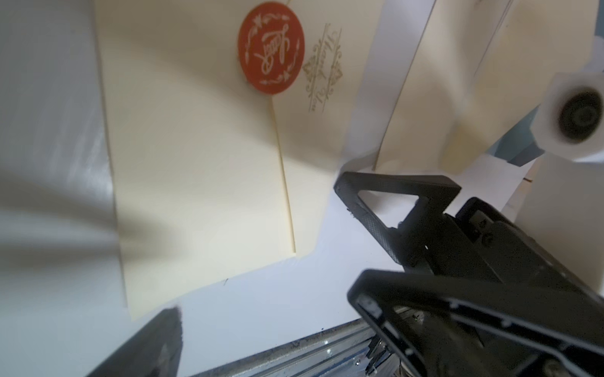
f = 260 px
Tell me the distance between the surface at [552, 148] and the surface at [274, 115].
Around 12.8 cm.
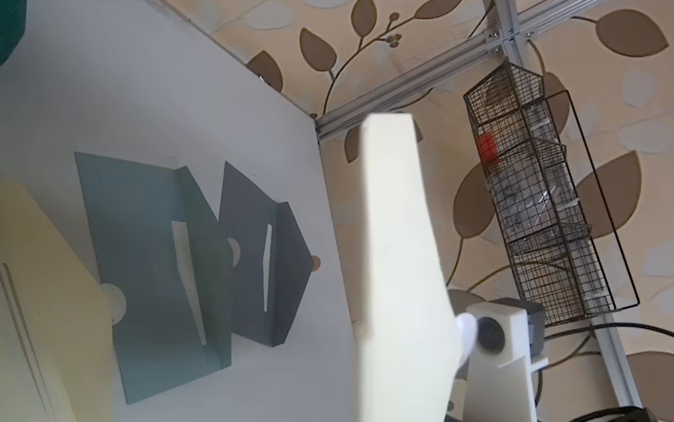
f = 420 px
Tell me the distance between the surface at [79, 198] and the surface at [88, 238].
Around 3.5 cm.
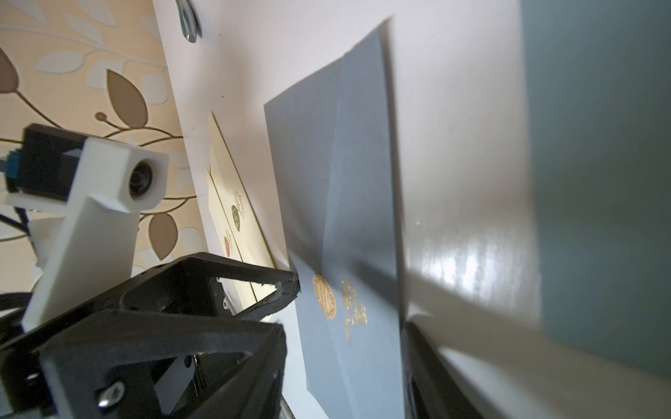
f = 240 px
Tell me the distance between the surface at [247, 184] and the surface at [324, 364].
Around 15.3 cm.
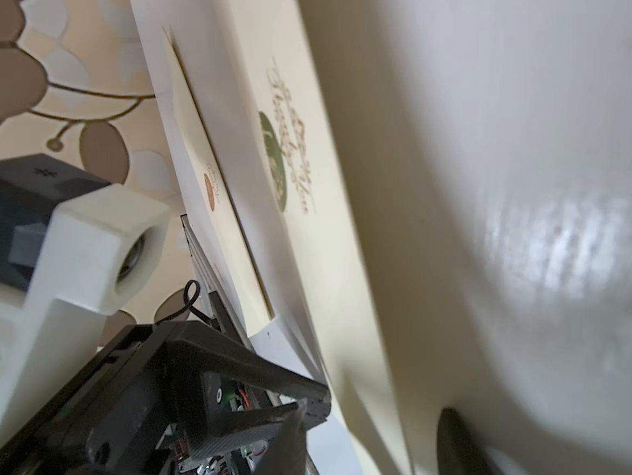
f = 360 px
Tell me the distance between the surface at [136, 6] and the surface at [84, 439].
Around 45.5 cm.
